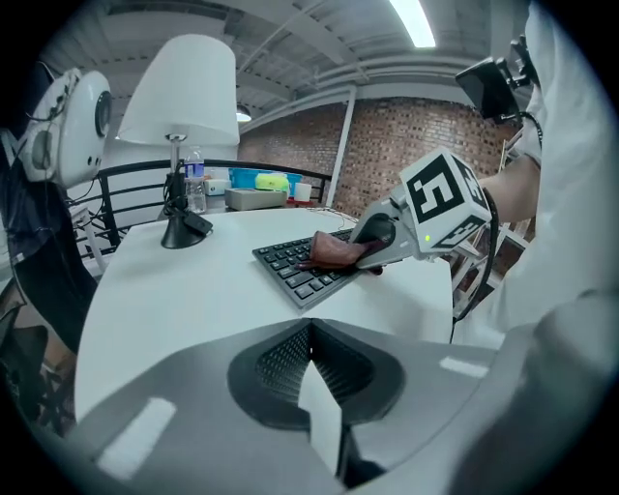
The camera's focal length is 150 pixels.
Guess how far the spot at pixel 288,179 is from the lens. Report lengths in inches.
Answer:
29.1
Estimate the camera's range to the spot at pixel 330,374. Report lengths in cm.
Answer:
8.0
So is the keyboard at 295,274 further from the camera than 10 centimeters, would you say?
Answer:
yes
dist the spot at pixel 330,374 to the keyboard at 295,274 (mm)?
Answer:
131
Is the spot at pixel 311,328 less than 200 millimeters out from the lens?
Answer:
yes
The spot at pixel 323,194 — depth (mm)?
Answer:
2587
